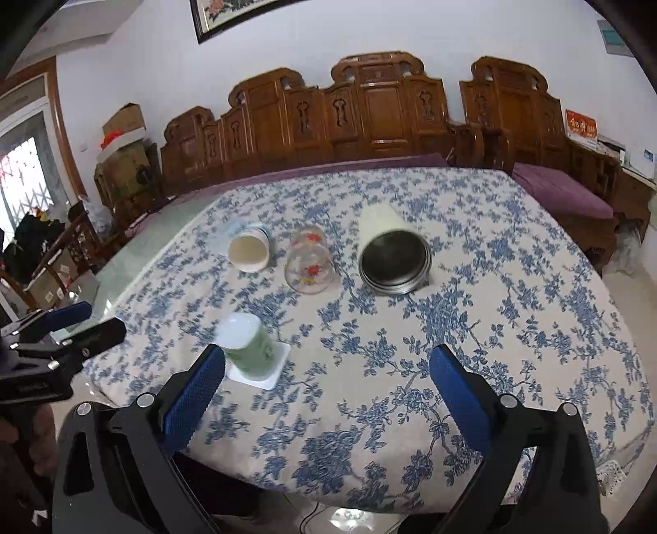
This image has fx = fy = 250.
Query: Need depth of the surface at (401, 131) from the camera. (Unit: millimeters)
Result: The camera is 1174 mm from the surface at (401, 131).
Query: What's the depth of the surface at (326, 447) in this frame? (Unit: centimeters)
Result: Somewhere near 18.6 cm.
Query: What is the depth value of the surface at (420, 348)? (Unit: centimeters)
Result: The depth is 25.0 cm.
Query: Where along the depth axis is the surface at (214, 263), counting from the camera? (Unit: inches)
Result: 18.5 in or so.
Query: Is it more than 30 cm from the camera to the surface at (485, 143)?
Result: Yes.
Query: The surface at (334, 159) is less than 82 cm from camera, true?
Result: No.
